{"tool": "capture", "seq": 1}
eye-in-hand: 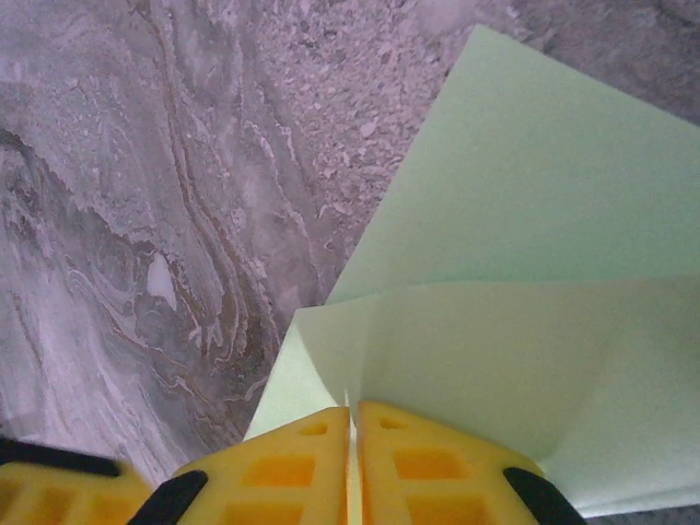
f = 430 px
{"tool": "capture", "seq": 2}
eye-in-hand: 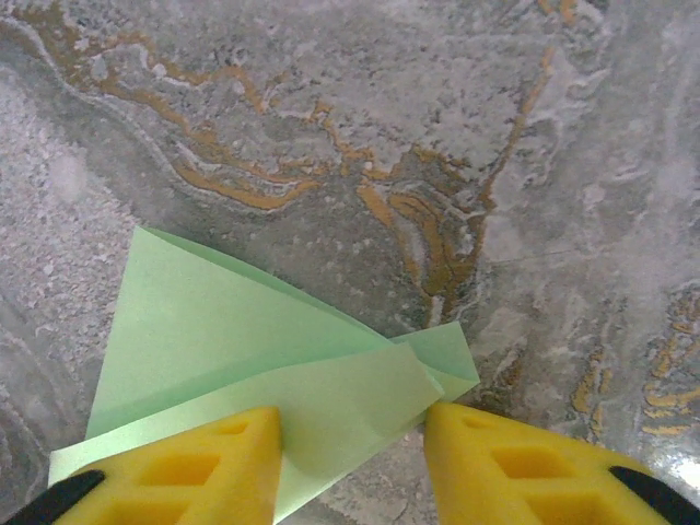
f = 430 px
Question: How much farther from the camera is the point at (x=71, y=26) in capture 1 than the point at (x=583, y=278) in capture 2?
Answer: 9.9 centimetres.

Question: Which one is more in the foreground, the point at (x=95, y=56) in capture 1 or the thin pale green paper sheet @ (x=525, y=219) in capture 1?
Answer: The thin pale green paper sheet @ (x=525, y=219) in capture 1.

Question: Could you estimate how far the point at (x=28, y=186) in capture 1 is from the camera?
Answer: 24.4 centimetres.

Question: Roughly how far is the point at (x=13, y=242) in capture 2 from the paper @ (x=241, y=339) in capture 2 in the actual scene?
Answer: 7.7 centimetres.

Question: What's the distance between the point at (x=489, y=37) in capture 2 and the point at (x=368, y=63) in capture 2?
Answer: 2.3 centimetres.

